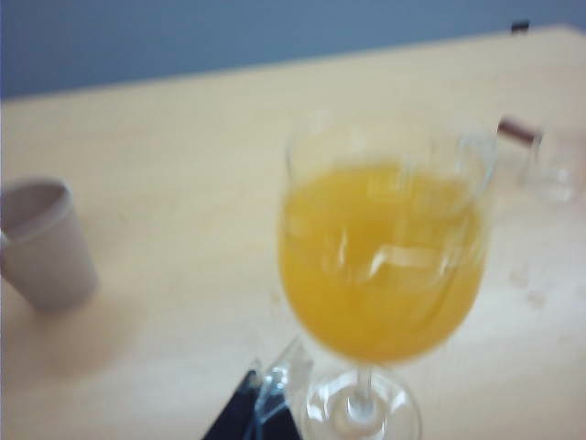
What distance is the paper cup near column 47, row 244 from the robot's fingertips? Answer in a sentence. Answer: The paper cup near column 47, row 244 sits 26cm from the gripper's fingertips.
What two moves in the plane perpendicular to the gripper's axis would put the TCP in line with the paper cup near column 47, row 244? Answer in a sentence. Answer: The alignment correction needed for the paper cup near column 47, row 244 in the end effector's frame is 17cm left and 8cm down.
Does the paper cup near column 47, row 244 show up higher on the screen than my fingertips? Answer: Yes.
